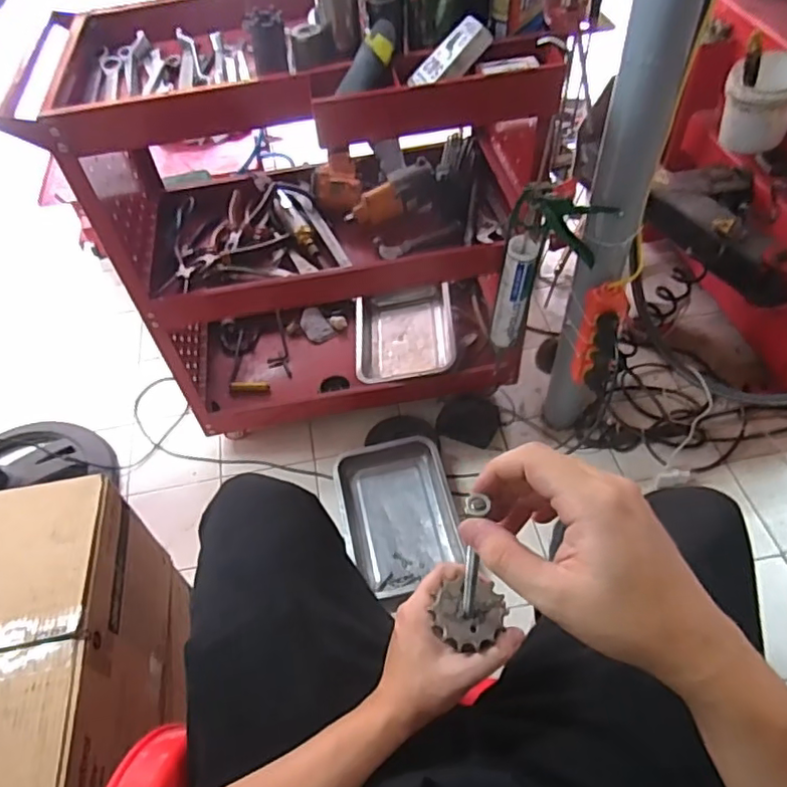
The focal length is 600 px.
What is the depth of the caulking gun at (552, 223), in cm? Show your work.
Opposite edges: (572, 197), (496, 348)
Actual span ≈ 27.8 cm
Span in pixels = √((572 - 496)² + (348 - 197)²) = 169 px
Depth = focal length × actual span / span in pixels = 600 × 27.8 / 169 = 98.7 cm
